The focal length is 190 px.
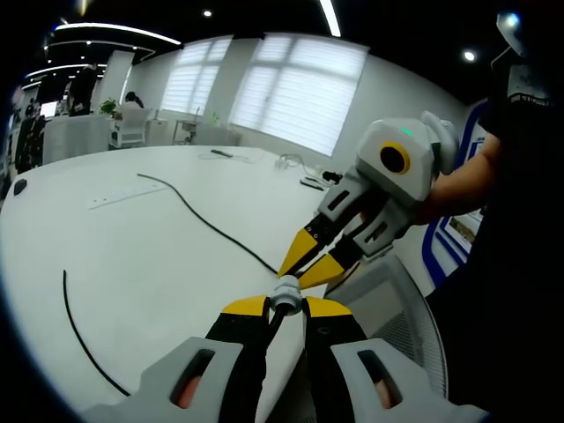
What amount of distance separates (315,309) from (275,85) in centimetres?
298.7

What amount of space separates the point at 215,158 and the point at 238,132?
190.3cm

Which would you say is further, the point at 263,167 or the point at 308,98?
the point at 308,98

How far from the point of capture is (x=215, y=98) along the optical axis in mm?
2718

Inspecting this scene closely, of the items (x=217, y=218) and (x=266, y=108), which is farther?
(x=266, y=108)

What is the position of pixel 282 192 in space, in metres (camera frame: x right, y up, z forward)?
(-0.014, 0.102, 0.904)

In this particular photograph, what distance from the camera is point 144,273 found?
245mm

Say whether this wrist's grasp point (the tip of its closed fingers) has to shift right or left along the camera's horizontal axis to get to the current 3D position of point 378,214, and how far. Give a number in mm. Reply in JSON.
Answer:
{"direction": "right", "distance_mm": 84}

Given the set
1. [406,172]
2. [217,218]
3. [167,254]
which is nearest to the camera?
[406,172]

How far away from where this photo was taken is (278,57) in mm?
2155

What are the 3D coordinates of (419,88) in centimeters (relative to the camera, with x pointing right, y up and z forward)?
(174.8, 163.4, 153.8)

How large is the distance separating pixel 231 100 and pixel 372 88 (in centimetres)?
221.2

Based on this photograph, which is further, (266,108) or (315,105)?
(266,108)

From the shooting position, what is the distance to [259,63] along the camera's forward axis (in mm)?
2284

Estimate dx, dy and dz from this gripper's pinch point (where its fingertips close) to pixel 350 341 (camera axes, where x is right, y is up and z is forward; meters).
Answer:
(0.023, 0.006, -0.056)

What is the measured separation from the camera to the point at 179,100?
9.879 ft

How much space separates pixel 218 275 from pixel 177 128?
3.534 metres

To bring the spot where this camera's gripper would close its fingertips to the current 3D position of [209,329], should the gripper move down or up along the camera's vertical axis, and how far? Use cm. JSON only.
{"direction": "down", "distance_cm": 11.1}

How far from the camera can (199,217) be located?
0.467 m

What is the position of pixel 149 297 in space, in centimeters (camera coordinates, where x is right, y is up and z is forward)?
(-21.4, -13.2, 21.3)

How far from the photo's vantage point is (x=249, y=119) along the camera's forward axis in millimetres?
2613

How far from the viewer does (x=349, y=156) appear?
221.5 centimetres

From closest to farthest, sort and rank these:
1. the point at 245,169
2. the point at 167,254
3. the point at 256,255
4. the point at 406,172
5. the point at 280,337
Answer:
1. the point at 406,172
2. the point at 280,337
3. the point at 167,254
4. the point at 256,255
5. the point at 245,169

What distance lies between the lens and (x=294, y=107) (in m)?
2.327

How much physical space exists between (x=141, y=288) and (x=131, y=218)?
0.217 metres

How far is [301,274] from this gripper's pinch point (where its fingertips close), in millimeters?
40

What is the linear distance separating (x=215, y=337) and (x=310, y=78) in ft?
9.382
